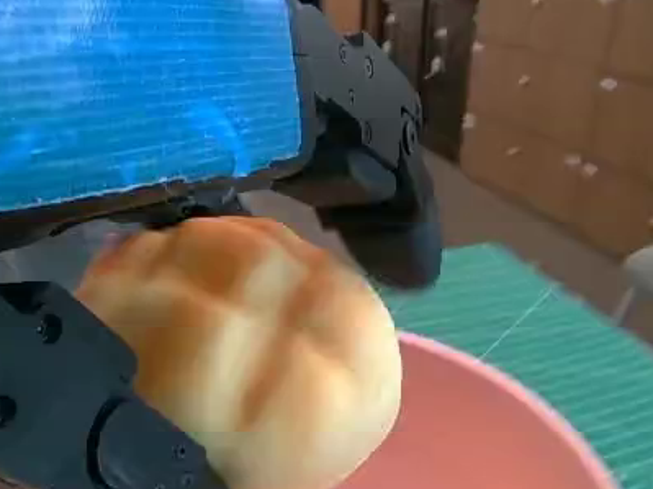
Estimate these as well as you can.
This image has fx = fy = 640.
[request] How much distance separates the camera from the point at (110, 33)?
(A) 6.4 cm
(B) 3.1 cm
[reply] A
[request] How far from the camera would you say the point at (596, 448) is?
(A) 103.1 cm
(B) 59.1 cm
(C) 179.8 cm
(D) 33.9 cm
[reply] D
[request] what is distance between the point at (509, 120) and the point at (522, 51)
(A) 170.8 cm
(B) 89.6 cm
(C) 24.7 cm
(D) 47.0 cm
[reply] C
[request] How far apart, point to point, are the point at (157, 112) and the point at (549, 440)?
(A) 32.7 cm
(B) 99.1 cm
(C) 57.0 cm
(D) 18.8 cm
[reply] D
[request] From the camera, how far is the point at (509, 120)?
(A) 57.7 cm
(B) 245.1 cm
(C) 118.9 cm
[reply] B
[request] Give the depth of the point at (467, 203) relative to the camera.
(A) 246.0 cm
(B) 144.5 cm
[reply] A
[request] The point at (467, 203) and the point at (596, 448): distance?
(A) 108.6 cm
(B) 54.3 cm
(C) 217.2 cm
[reply] C
[request] Which one is farther, camera-wise: the point at (549, 440) or the point at (522, 51)?
(A) the point at (522, 51)
(B) the point at (549, 440)
[reply] A
